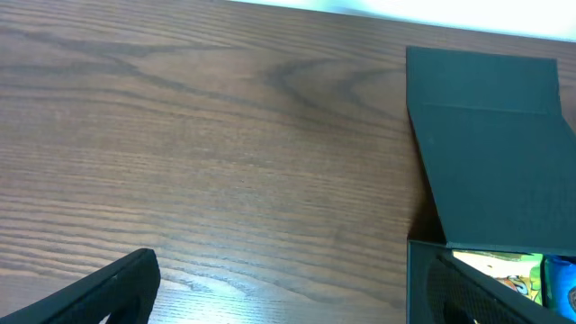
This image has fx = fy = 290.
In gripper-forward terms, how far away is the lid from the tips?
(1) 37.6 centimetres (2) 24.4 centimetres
2
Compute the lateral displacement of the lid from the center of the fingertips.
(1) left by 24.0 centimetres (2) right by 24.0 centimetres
2
